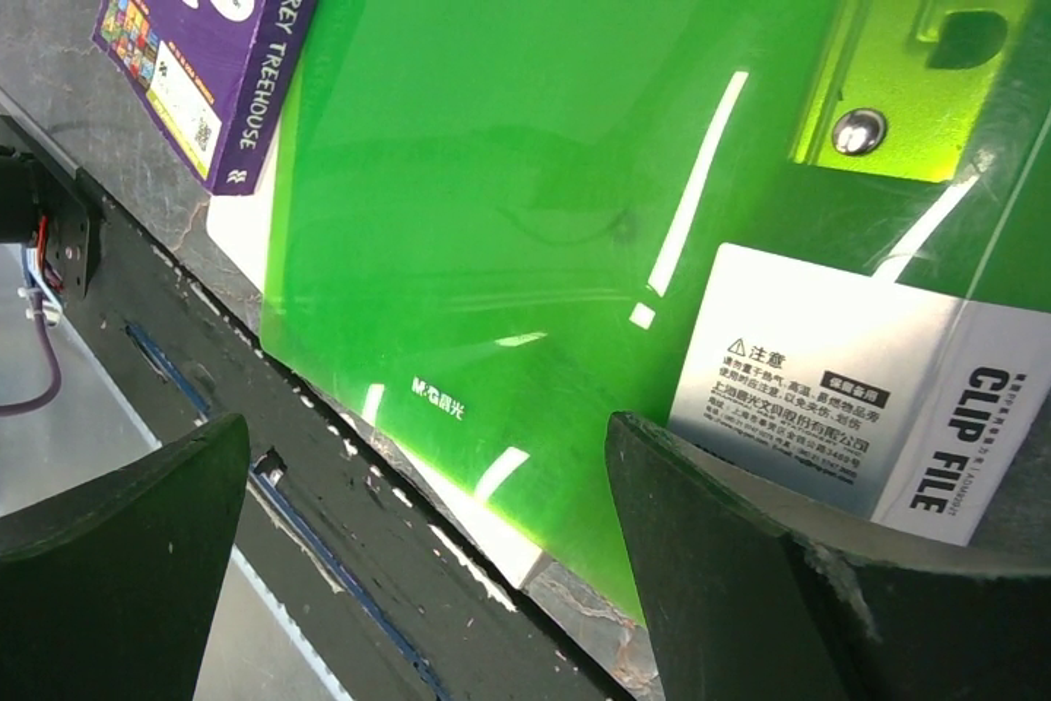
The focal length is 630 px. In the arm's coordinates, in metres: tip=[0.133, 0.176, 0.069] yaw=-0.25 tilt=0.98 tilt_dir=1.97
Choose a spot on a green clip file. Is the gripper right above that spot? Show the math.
Green clip file: at (504, 219)
Where the gripper would land: (520, 395)
Offset right in the image ≈ -0.009 m
Offset up in the image ≈ 0.049 m
Image right, in the arm's axes = (cos(yaw), sin(yaw)) = (cos(-0.25), sin(-0.25)) = (0.969, -0.247)
Image up, in the arm's axes = (-sin(yaw), cos(yaw)) = (0.247, 0.969)
Move = offset right × image right + offset up × image up = -0.009 × (0.969, -0.247) + 0.049 × (0.247, 0.969) = (0.003, 0.050) m
Goal = tip + move = (0.133, 0.176) + (0.003, 0.050) = (0.136, 0.226) m
Length of the move = √(0.003² + 0.050²) = 0.050 m
Lined up (within 0.02 m)? 0.050 ≥ 0.02, so no
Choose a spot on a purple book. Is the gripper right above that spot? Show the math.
Purple book: at (212, 73)
Where the gripper would land: (520, 395)
Offset right in the image ≈ -0.149 m
Offset up in the image ≈ 0.111 m
Image right, in the arm's axes = (cos(yaw), sin(yaw)) = (cos(-0.25), sin(-0.25)) = (0.969, -0.247)
Image up, in the arm's axes = (-sin(yaw), cos(yaw)) = (0.247, 0.969)
Move = offset right × image right + offset up × image up = -0.149 × (0.969, -0.247) + 0.111 × (0.247, 0.969) = (-0.117, 0.144) m
Goal = tip + move = (0.133, 0.176) + (-0.117, 0.144) = (0.016, 0.320) m
Length of the move = √((-0.117)² + 0.144²) = 0.186 m
Lined up (within 0.02 m)? 0.186 ≥ 0.02, so no
